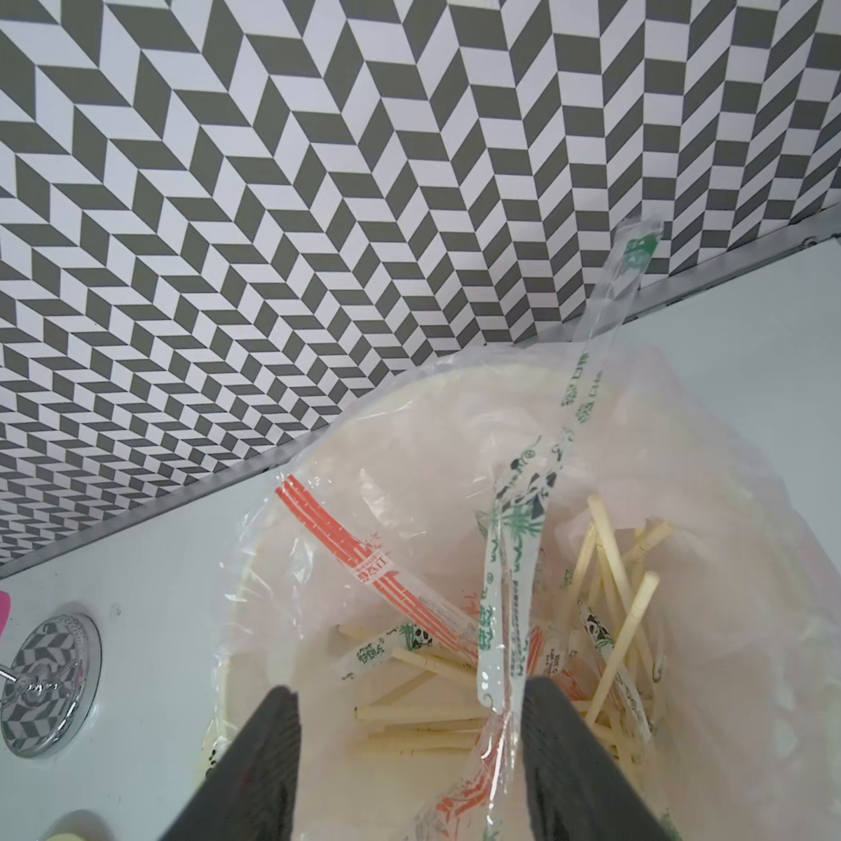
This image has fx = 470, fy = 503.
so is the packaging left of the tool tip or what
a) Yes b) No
b
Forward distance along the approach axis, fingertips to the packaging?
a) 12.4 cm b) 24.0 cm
a
